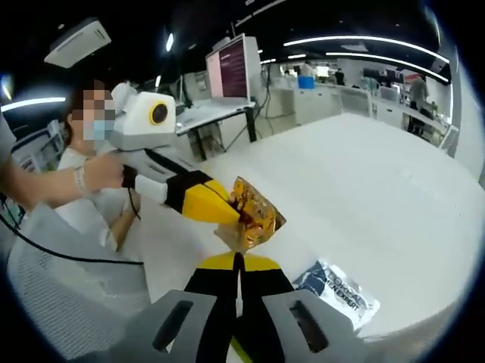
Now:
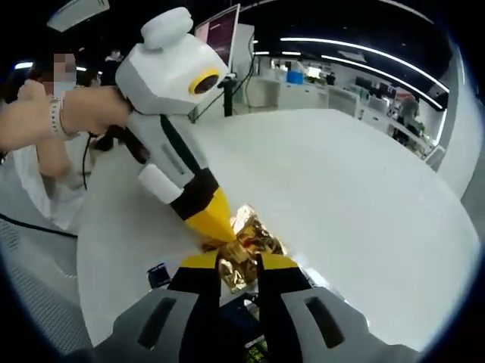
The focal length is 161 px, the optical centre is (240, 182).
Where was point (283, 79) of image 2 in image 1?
[295, 85]
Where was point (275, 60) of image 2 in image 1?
[283, 66]
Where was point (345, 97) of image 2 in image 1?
[356, 94]
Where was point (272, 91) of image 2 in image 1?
[287, 100]
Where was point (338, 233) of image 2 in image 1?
[352, 237]
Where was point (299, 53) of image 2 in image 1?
[305, 54]
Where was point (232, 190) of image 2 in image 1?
hidden
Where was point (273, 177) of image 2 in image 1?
[301, 198]
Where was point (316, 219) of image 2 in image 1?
[335, 228]
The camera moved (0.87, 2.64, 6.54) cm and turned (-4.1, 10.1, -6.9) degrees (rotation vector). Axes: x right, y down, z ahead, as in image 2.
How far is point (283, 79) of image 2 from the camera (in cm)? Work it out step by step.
Match in image 1: (295, 85)
Lens distortion: too large to triangulate
Depth by eye ≈ 247.5 cm
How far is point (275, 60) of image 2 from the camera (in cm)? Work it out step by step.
Match in image 1: (283, 66)
Lens distortion: too large to triangulate
Depth by eye ≈ 385.8 cm
